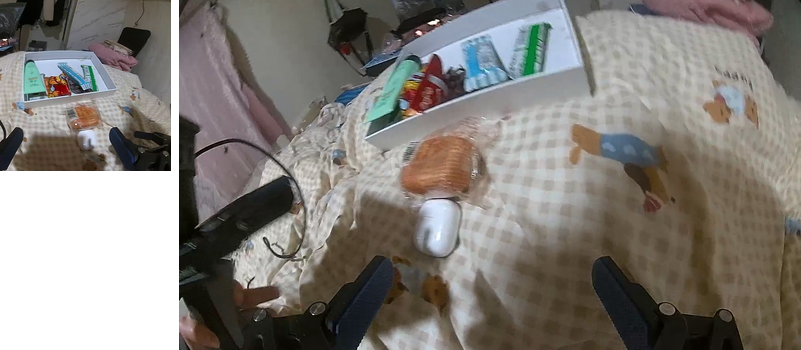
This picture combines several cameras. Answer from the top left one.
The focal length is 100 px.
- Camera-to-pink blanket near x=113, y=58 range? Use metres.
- That's 0.721m.
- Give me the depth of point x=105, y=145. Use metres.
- Roughly 0.209m from the viewpoint.
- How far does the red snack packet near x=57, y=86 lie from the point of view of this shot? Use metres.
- It's roughly 0.235m from the lens.
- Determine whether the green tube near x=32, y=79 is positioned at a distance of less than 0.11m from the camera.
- no
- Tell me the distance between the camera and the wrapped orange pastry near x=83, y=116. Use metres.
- Approximately 0.216m.
